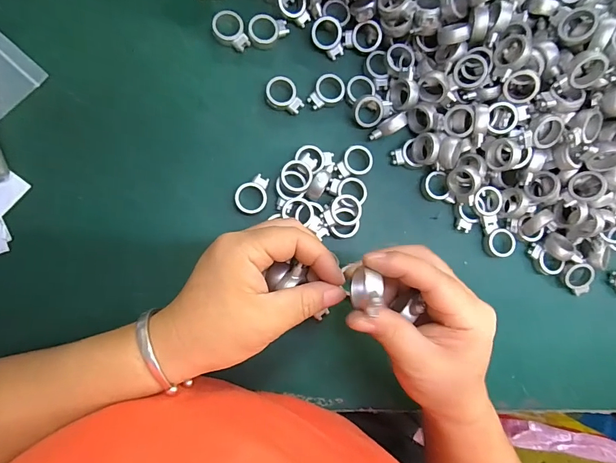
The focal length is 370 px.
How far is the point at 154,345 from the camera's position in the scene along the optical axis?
0.202 meters

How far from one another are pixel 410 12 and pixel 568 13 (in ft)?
0.388

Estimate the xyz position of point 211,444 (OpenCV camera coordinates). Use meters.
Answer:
(-0.048, 0.106, 0.186)

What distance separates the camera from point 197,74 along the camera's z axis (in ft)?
1.037

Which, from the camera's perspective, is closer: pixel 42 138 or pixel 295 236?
pixel 295 236

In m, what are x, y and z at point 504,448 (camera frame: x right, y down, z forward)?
(0.130, 0.144, 0.248)

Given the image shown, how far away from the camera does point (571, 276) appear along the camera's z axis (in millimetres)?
345

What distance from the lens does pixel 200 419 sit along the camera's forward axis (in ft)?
0.657

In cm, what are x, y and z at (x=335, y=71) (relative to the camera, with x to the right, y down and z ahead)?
(2.5, -14.1, 33.0)

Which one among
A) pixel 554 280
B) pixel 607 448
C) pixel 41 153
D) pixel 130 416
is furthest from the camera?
pixel 607 448

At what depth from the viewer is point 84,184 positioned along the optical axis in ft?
0.974

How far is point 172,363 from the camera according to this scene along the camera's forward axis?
20.2cm

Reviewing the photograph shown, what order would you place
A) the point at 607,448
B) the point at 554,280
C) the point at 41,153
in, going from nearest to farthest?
the point at 41,153, the point at 554,280, the point at 607,448

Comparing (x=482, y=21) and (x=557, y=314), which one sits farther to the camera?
(x=557, y=314)

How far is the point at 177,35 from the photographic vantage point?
0.315m

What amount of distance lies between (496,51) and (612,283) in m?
0.242

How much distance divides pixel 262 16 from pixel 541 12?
0.745ft

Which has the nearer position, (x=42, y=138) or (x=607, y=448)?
(x=42, y=138)

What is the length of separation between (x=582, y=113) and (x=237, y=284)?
0.971ft

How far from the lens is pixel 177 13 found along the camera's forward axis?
31.5 centimetres

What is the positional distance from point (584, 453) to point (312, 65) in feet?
1.874

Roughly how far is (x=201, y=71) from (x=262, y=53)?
54 mm

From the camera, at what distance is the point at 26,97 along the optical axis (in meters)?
0.291
